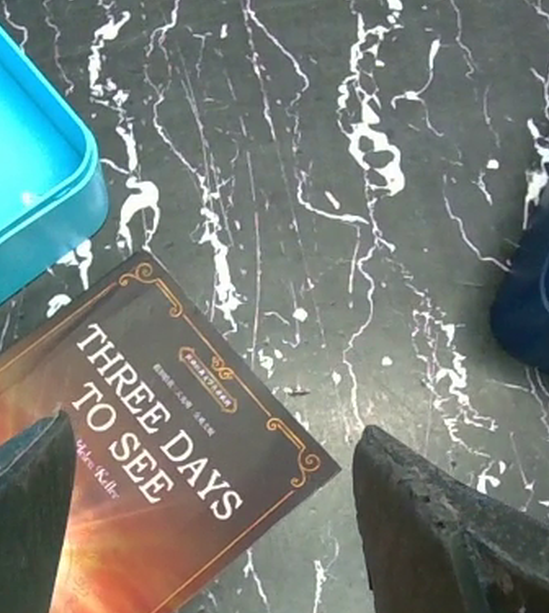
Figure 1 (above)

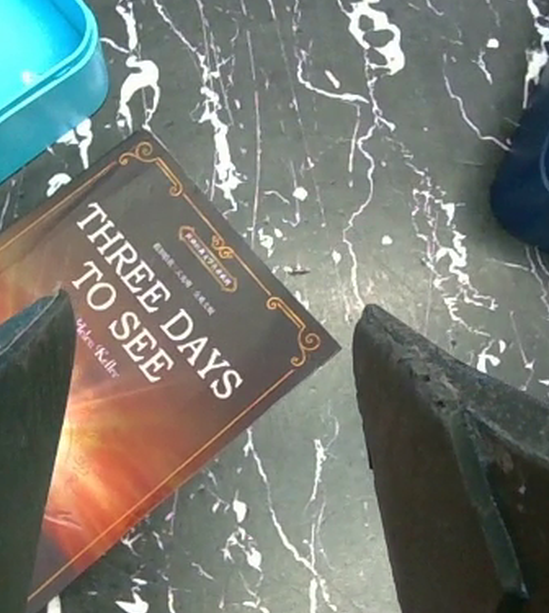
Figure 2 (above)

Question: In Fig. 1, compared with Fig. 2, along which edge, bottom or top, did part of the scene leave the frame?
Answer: bottom

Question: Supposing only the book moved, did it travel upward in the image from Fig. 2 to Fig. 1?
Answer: no

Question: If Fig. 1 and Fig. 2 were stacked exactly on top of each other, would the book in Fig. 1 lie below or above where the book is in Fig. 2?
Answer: below

